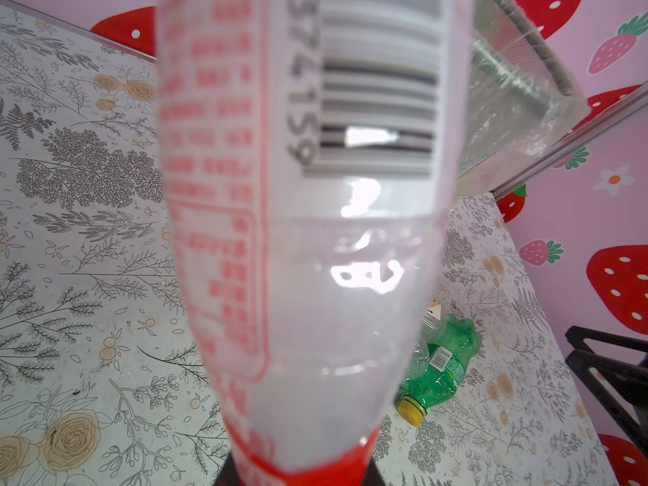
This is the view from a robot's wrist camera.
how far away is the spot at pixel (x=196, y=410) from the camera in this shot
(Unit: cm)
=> The depth is 25.4 centimeters.
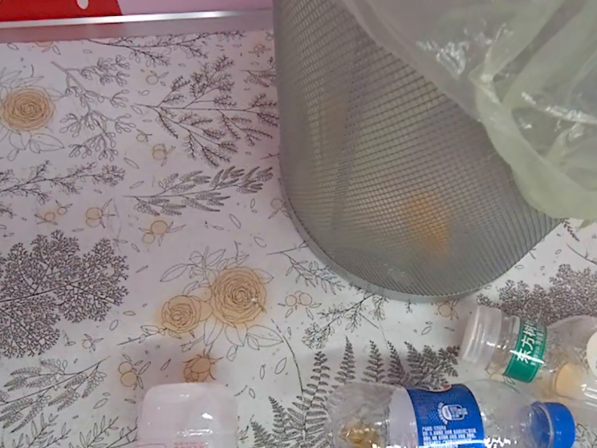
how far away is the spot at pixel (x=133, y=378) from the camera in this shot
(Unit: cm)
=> The depth is 36.2 centimeters.
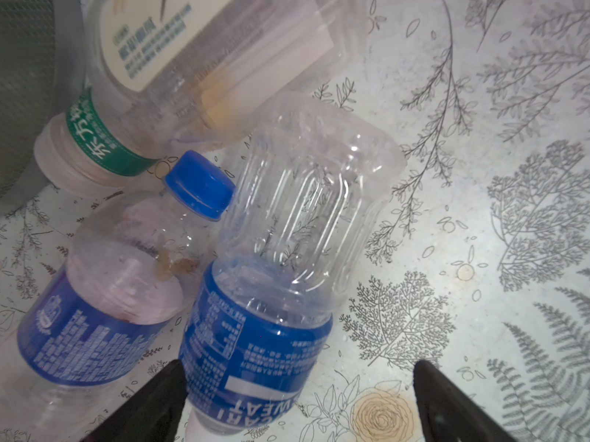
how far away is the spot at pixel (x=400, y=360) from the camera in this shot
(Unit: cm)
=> The depth is 14.3 centimeters.
